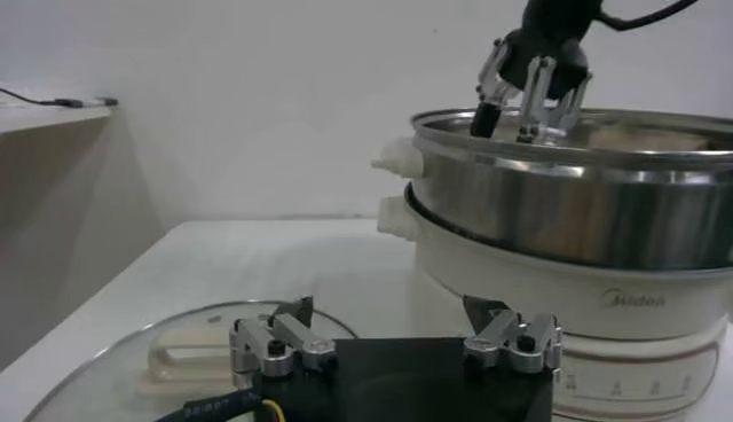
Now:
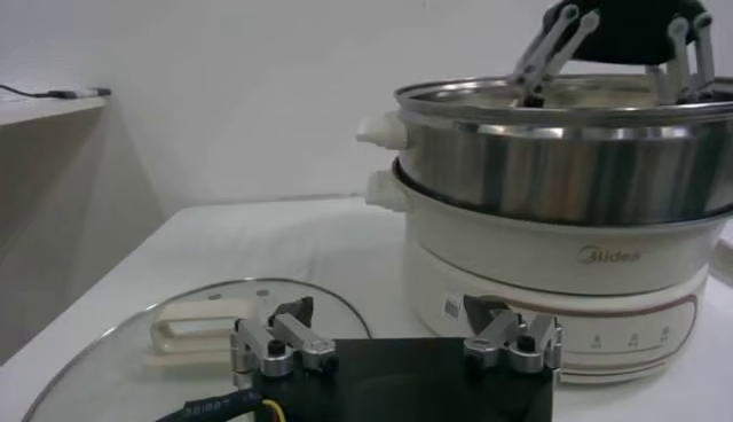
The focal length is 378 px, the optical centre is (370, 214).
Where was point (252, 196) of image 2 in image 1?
[254, 213]
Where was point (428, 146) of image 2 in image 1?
[445, 176]
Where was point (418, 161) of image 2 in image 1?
[434, 191]
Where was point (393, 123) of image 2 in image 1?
[409, 150]
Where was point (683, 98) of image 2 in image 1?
[707, 143]
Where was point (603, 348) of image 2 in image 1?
[623, 395]
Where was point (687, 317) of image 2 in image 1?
[709, 366]
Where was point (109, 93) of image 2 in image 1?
[116, 103]
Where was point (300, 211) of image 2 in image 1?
[302, 231]
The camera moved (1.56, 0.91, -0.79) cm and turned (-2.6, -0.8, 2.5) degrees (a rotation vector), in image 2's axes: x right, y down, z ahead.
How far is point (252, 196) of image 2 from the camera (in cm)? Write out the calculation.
Same point in image 1: (254, 213)
Lens distortion: small
Without the rotation = (254, 213) rotated by (2.6, 0.8, -2.5) degrees = (259, 201)
Parallax in x = 259 − 252 = 7 px, too small to triangulate
Estimated depth ≈ 73.5 cm
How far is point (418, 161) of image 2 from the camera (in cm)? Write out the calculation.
Same point in image 1: (434, 191)
Lens distortion: small
Without the rotation = (434, 191) rotated by (2.6, 0.8, -2.5) degrees = (438, 171)
Parallax in x = 438 − 418 = 20 px
Pixels from centre = 438 − 370 = 68 px
Depth = (focal length × move right − pixels from centre × move ahead) ÷ parallax = (378 × 1.56 − 68 × (-0.79)) ÷ 20 = (589.68 − (-53.72)) ÷ 20 = 643.4 ÷ 20 = 32.2 cm
